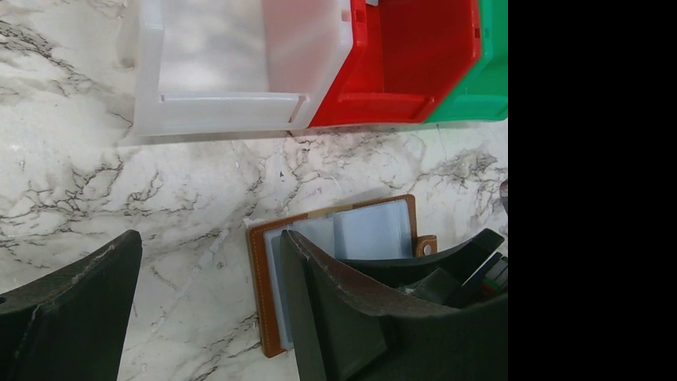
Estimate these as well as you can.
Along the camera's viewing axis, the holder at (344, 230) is 291 millimeters out.
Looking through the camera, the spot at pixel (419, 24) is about 287 millimeters away.
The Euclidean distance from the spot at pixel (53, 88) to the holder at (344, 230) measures 236 millimeters.
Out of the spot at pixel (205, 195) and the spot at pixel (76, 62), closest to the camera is the spot at pixel (76, 62).
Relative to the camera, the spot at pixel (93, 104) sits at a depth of 207 millimeters.
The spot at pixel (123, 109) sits 215 millimeters from the camera.
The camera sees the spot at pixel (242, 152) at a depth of 256 millimeters.
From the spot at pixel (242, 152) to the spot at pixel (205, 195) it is 43 millimeters.
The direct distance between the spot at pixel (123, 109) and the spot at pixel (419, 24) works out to 243 millimeters.
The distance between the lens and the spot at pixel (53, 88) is 196 millimeters.
